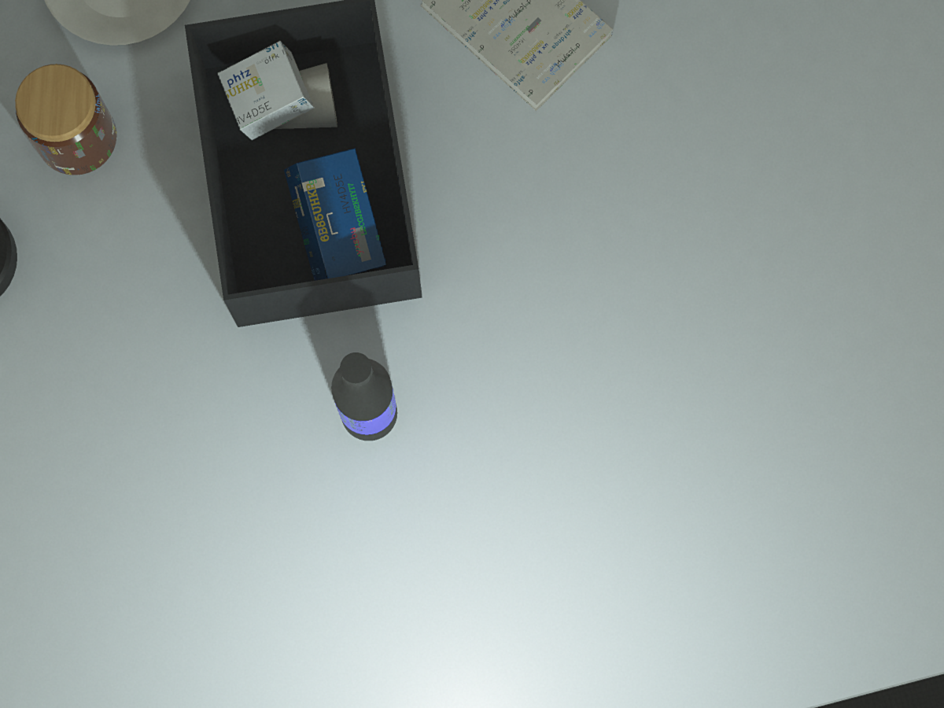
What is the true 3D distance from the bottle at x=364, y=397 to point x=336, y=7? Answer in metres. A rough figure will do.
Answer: approx. 0.4 m
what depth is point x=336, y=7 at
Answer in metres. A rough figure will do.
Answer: approx. 2.1 m
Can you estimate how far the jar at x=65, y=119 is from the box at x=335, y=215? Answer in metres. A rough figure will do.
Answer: approx. 0.3 m
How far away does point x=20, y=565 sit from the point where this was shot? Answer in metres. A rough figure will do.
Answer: approx. 2.1 m
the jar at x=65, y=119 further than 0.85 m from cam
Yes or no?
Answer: yes
